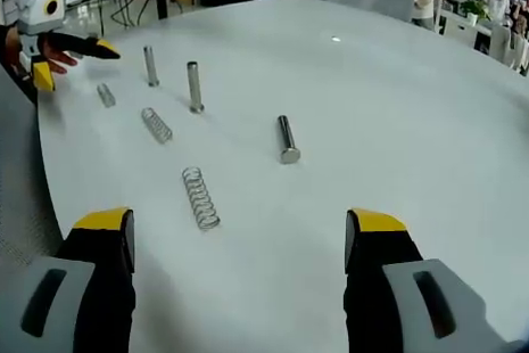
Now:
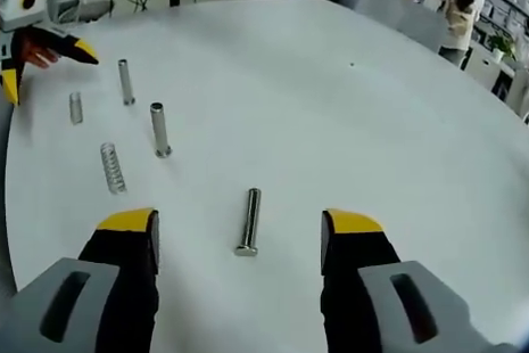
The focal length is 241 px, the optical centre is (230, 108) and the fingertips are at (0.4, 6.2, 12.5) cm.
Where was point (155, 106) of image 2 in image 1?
[191, 63]
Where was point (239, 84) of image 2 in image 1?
[244, 62]
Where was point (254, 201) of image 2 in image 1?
[284, 127]
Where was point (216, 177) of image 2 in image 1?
[247, 119]
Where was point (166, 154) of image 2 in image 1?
[200, 109]
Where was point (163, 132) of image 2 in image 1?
[198, 87]
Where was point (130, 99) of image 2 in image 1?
[155, 81]
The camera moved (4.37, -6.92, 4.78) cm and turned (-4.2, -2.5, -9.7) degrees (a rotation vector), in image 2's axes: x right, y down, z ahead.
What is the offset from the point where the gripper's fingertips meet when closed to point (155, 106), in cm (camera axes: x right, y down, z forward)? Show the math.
Match in image 1: (191, 63)
Lens distortion: small
Without the rotation = (191, 63) rotated by (4.2, 2.5, 9.7) degrees = (211, 40)
Disparity in y = 40 - 106 = -66 px
Pixels from centre = 40 - 108 = -68 px
Depth = (focal length * move down - pixels from centre * move ahead) / disparity = (241 * (-6.92) - (-68) * 4.78) / (-66) = (-1667.72 - (-325.04)) / (-66) = -1342.68 / (-66) = 20.3 cm
Right of the camera ~ -6.6 cm
Down from the camera ~ -0.2 cm
Offset = (right, down, depth) - fingertips = (-6.6, -0.2, 20.3) - (0.4, 6.2, 12.5) = (-7.0, -6.4, 7.8) cm
Between the fingers? no
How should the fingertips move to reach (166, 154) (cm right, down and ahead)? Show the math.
Match in image 1: (200, 109)
Lens distortion: small
Without the rotation = (200, 109) rotated by (4.2, 2.5, 9.7) degrees = (212, 87)
Disparity in y = 87 - 154 = -67 px
Pixels from centre = 87 - 108 = -21 px
Depth = (focal length * move down - pixels from centre * move ahead) / disparity = (241 * (-6.92) - (-21) * 4.78) / (-67) = (-1667.72 - (-100.38)) / (-67) = -1567.34 / (-67) = 23.4 cm
Right of the camera ~ -6.5 cm
Down from the camera ~ 4.6 cm
Offset = (right, down, depth) - fingertips = (-6.5, 4.6, 23.4) - (0.4, 6.2, 12.5) = (-6.9, -1.6, 10.9) cm
Between the fingers? no
